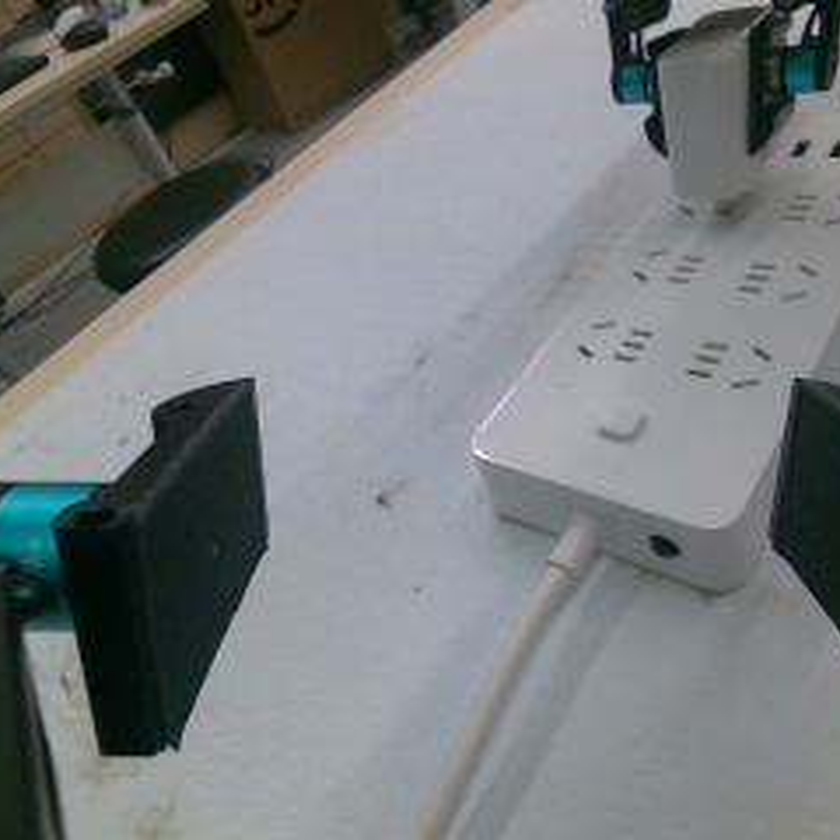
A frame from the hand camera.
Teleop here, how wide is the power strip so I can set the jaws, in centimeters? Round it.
I'd put it at 9cm.

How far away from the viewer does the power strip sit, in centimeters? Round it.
The power strip sits about 22cm away.

